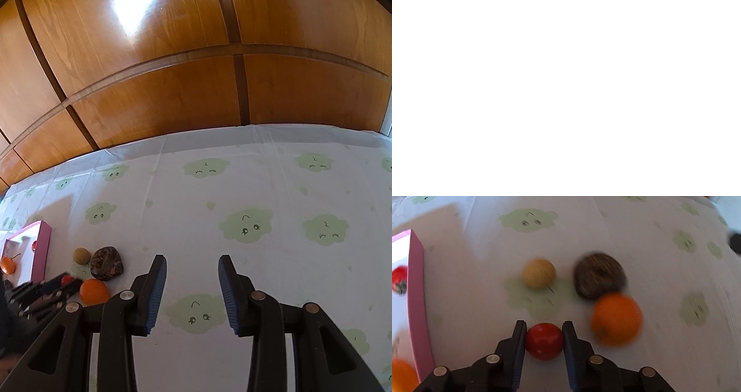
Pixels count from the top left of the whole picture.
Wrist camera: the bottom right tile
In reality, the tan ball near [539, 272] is 28 millimeters wide.
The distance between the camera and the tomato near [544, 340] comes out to 100 millimeters.
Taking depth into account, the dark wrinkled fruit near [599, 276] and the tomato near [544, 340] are 69 millimeters apart.
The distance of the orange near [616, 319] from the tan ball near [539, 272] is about 68 millimeters.
